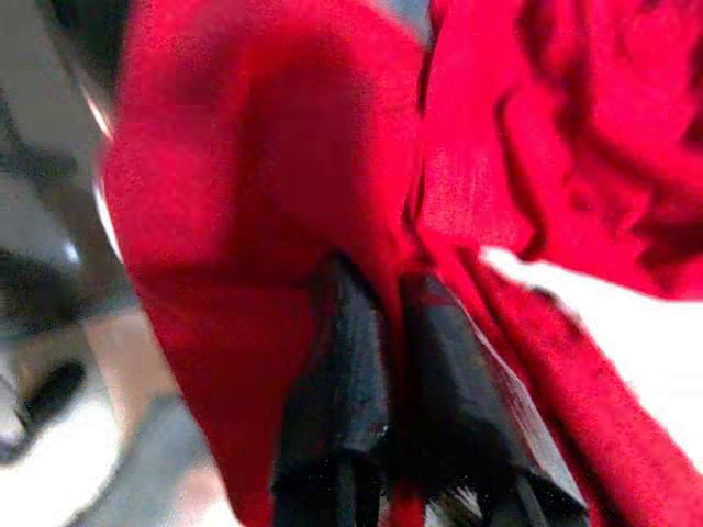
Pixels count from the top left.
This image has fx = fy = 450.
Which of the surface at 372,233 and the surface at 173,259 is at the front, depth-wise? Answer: surface at 372,233
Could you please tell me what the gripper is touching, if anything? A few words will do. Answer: Some red fabric
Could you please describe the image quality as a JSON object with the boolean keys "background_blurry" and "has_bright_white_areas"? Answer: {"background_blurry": true, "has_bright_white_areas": true}
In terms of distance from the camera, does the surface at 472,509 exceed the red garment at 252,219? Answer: No.
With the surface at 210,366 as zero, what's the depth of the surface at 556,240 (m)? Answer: 0.036
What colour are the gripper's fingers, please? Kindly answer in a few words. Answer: Mostly black
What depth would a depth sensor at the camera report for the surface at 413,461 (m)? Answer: 0.064
